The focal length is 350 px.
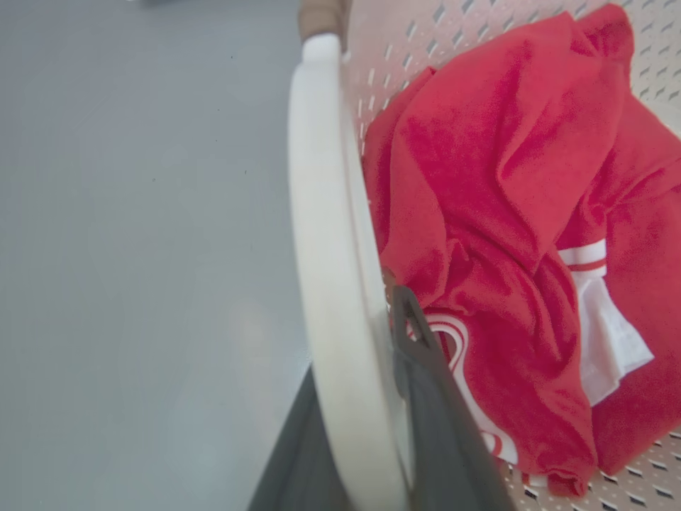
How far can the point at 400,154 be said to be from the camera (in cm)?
13.3

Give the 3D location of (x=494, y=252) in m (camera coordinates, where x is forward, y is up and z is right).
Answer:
(0.134, 0.001, 0.062)

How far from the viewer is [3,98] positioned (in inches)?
18.14

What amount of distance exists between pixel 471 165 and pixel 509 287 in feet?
0.17

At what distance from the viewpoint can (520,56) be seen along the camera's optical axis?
0.433 feet

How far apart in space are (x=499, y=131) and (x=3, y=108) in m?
0.59

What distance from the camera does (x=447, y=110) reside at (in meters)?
0.13

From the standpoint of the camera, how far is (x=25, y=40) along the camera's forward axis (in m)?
0.48

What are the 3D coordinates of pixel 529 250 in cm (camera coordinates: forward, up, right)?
(13.0, 0.2, 7.5)

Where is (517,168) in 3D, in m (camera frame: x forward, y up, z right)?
(0.130, 0.034, 0.069)

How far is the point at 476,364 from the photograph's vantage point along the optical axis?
0.14m

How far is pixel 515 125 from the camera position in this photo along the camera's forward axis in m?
0.13

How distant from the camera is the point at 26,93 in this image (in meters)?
0.46

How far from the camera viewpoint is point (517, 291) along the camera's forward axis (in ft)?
0.42
